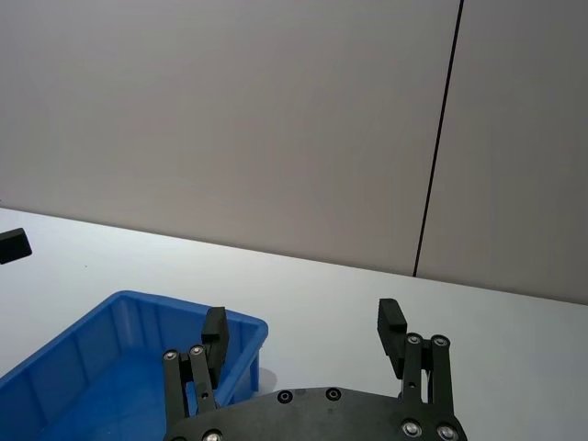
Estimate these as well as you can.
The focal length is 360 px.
Check which of the surface at (297, 62) and the surface at (127, 128) is farther from the camera. Format: JSON
Answer: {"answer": "surface at (127, 128)"}
What's the 3D distance the surface at (301, 234) to the surface at (243, 118), in cm? No need to be exact. Format: JSON
Answer: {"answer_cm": 21}
Judge whether the surface at (183, 37) lies more than 100 centimetres away from the camera. Format: JSON
Answer: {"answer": false}
